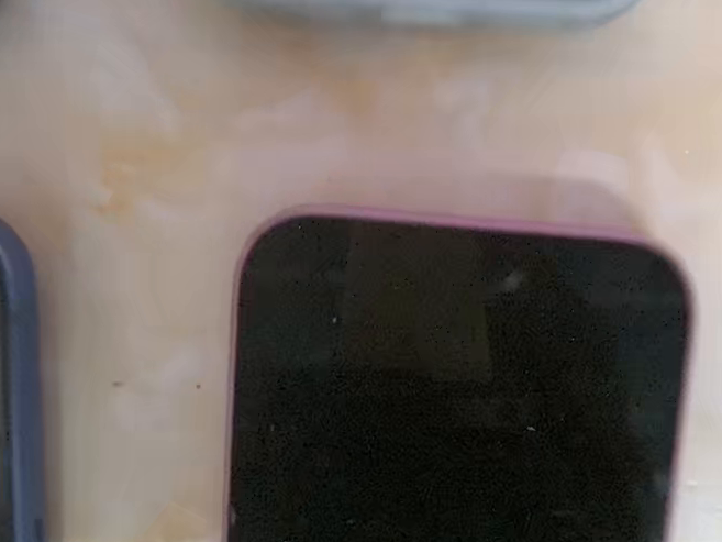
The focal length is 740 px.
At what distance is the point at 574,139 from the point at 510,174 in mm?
12

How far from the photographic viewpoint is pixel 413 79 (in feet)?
0.39

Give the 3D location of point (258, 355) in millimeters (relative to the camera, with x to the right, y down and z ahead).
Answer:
(-15, 12, 115)

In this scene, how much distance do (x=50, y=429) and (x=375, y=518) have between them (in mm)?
56

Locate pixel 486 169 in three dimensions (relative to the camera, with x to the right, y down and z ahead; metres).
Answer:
(0.021, -0.015, 0.119)

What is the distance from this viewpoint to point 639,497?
11.4 cm

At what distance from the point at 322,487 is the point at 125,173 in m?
0.06

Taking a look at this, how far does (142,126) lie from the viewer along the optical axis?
0.12 metres

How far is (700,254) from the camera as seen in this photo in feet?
0.39

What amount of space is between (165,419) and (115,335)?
0.050 feet

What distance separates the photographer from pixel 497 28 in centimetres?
11.7

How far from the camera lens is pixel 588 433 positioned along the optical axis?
0.11m

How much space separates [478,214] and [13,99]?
7.6cm

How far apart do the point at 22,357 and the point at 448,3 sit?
0.08 metres

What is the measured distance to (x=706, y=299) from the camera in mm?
119

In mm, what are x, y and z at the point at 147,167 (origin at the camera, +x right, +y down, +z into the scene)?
(-33, -16, 122)

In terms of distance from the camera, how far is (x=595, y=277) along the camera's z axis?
0.363 ft

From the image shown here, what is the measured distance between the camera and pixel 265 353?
11.5 cm
